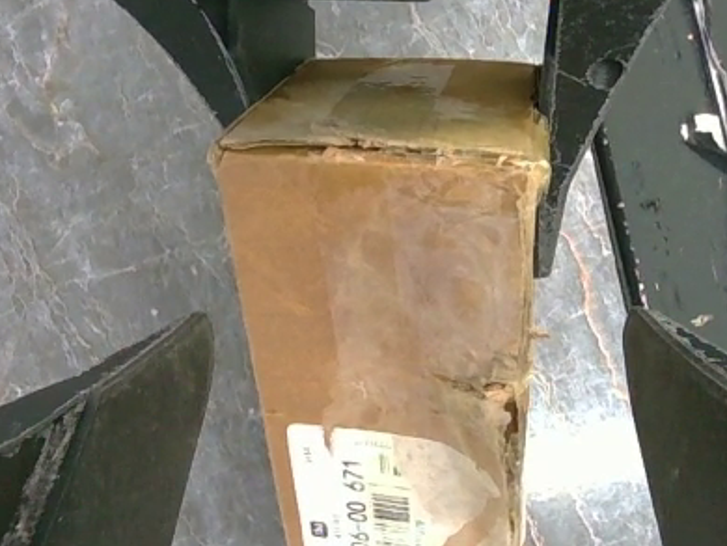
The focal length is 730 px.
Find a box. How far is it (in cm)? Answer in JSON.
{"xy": [383, 181], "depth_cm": 15.5}
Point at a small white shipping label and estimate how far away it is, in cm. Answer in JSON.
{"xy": [370, 539], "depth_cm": 21.0}
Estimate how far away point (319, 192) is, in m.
0.16
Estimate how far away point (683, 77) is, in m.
0.36
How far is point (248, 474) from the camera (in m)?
0.33
